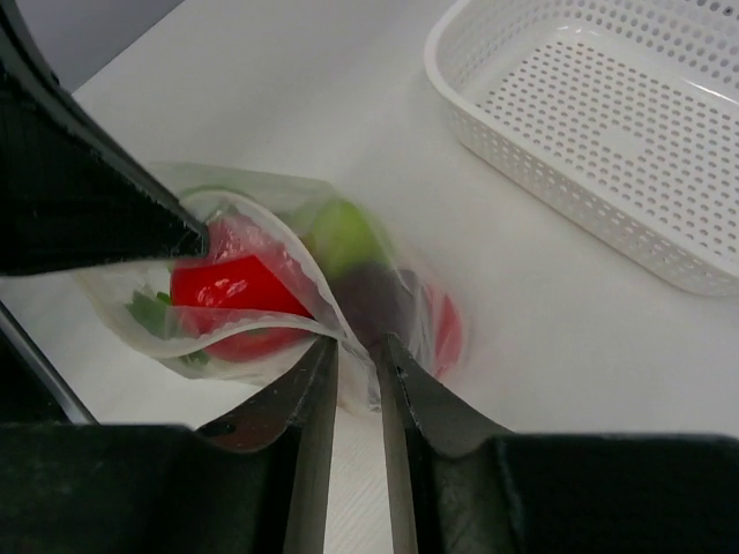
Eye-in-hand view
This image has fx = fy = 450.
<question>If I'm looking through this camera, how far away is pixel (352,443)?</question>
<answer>35.3 cm</answer>
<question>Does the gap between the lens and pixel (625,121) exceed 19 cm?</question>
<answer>yes</answer>
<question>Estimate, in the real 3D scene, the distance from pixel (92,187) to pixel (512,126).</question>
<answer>38.3 cm</answer>
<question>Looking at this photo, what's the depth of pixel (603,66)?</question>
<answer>45.1 cm</answer>
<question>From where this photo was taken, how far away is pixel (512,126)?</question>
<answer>44.0 cm</answer>
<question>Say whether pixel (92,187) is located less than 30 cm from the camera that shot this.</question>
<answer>yes</answer>
